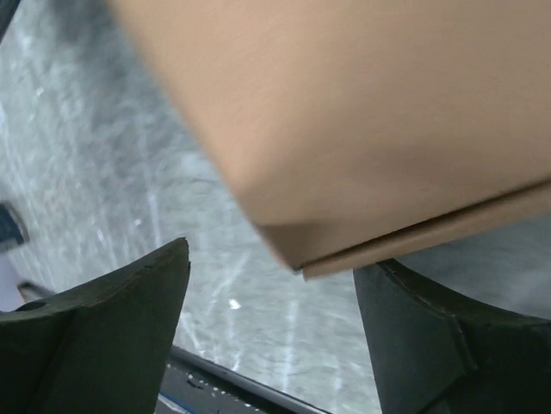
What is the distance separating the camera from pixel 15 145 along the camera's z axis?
1.245ft

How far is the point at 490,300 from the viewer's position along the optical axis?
12.7 cm

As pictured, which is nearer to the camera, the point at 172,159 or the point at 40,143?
the point at 172,159

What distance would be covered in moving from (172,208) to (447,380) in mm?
203

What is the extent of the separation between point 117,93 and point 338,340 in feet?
0.671

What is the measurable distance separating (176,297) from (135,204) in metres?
0.155

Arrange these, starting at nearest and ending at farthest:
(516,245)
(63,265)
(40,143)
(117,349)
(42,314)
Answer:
(42,314), (117,349), (516,245), (40,143), (63,265)

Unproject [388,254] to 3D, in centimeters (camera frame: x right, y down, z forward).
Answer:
(3.7, 1.7, 11.6)

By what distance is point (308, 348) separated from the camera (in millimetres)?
204

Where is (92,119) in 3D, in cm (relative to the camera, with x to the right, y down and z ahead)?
(-14.1, -6.4, 25.1)

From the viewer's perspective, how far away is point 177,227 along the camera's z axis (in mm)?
238

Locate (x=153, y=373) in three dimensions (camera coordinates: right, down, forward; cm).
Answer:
(-4.2, 5.5, 10.9)

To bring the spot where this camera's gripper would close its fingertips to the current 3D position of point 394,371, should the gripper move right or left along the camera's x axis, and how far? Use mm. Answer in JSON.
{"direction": "right", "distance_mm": 37}

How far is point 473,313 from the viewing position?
2.74 inches

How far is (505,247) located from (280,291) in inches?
4.72

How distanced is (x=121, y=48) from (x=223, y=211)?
113 millimetres

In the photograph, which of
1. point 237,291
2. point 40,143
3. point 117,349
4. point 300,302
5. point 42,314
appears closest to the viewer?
point 42,314

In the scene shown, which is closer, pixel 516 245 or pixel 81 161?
pixel 516 245

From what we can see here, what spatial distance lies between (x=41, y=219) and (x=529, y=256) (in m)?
0.505

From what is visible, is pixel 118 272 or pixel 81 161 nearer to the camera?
pixel 118 272

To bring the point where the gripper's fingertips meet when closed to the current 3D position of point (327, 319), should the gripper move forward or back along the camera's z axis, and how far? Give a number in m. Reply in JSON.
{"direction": "forward", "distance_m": 0.035}

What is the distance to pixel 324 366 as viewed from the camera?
0.203 meters

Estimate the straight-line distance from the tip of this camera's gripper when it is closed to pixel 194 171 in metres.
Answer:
0.081

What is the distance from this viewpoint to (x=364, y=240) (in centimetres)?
12.0

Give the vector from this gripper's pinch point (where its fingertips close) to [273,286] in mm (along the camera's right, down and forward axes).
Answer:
(0, 30, 52)

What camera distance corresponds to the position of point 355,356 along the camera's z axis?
183 mm

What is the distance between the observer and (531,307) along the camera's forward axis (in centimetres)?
11.9
